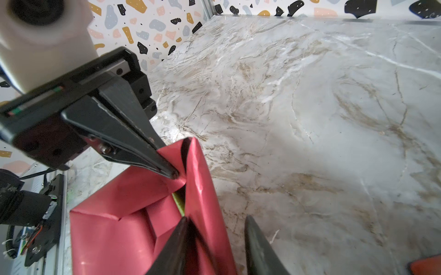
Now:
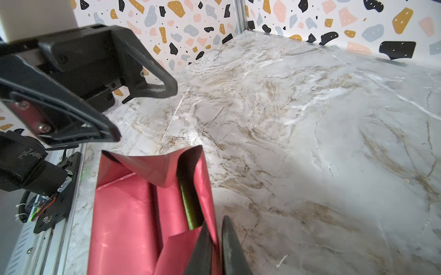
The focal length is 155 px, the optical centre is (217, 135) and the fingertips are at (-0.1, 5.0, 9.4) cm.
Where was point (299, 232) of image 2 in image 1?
[287, 205]
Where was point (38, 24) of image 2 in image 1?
out of view
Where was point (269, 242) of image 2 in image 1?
[260, 221]
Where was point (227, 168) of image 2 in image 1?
[211, 157]
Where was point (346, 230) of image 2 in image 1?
[331, 193]
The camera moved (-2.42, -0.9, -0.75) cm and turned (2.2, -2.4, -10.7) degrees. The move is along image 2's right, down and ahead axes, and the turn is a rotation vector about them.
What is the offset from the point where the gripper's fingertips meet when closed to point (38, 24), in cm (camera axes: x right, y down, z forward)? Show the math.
In image 1: out of view, so can't triangulate
Depth ~ 12.0 cm
Right of the camera ~ -13.9 cm
Down from the camera ~ -8.1 cm
From the fingertips = (right, down, depth) - fingertips = (-13.9, -8.1, 12.0) - (-0.1, 5.0, 9.4) = (-13.8, -13.1, 2.6) cm
Between the fingers? no
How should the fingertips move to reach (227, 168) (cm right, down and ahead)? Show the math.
In image 1: (211, 157)
Lens distortion: small
Corrected for the turn = (211, 157) rotated by (-2.2, 2.4, 10.7) degrees = (213, 162)
Disparity in x = 213 - 227 = -14 px
Pixels from centre = 213 - 217 = -4 px
Depth = (focal length * move right - pixels from centre * move ahead) / disparity = (155 * (-2.42) - (-4) * (-0.75)) / (-14) = (-375.1 - 3) / (-14) = -378.1 / (-14) = 27.0 cm
Right of the camera ~ 1.8 cm
Down from the camera ~ 5.3 cm
From the fingertips = (right, down, depth) - fingertips = (1.8, 5.3, 27.0) - (-0.1, 5.0, 9.4) = (1.9, 0.3, 17.6) cm
Between the fingers? no
